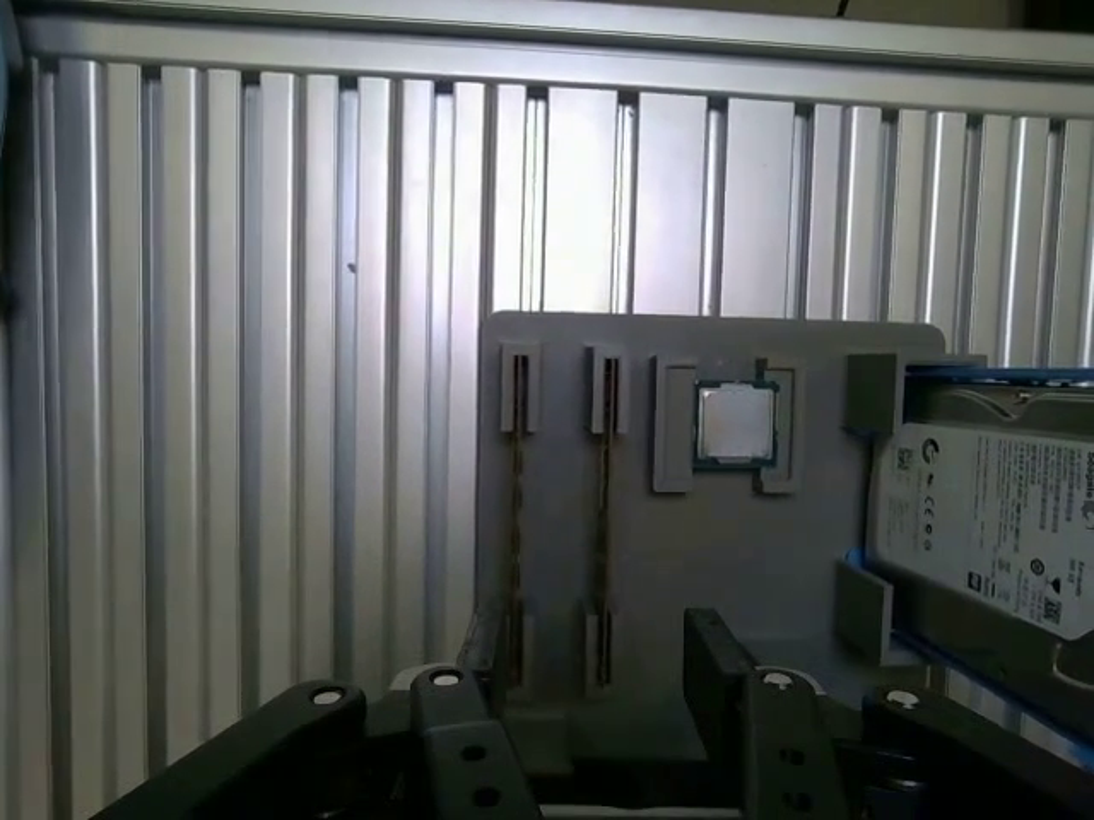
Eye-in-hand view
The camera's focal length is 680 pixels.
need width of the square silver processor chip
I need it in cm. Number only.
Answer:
3.3
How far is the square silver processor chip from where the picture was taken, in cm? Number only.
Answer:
28.2
